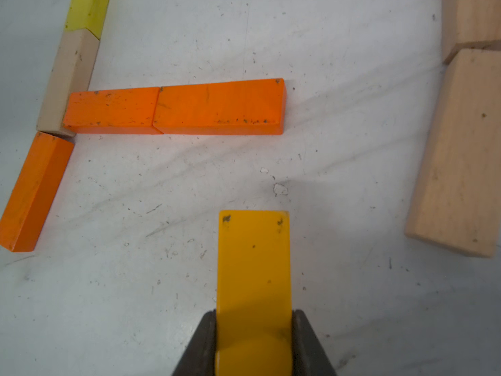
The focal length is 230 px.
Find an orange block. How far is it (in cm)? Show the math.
Location: (45, 163)
Endpoints: (14, 186), (52, 201)
Size in pixels = √((52 − 14)² + (201 − 186)²) = 41 px
Real size ≈ 3.2 cm
Distance = focal length × real size / size in pixels = 230 × 3.2 / 41 = 18.0 cm
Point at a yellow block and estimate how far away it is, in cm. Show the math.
Location: (255, 303)
Endpoints: (216, 303), (291, 303)
Size in pixels = 291 − 216 = 75 px
Real size ≈ 2.8 cm
Distance = focal length × real size / size in pixels = 230 × 2.8 / 75 = 8.6 cm
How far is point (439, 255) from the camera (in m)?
0.109
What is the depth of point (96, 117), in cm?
17.4
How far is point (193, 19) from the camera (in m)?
0.181
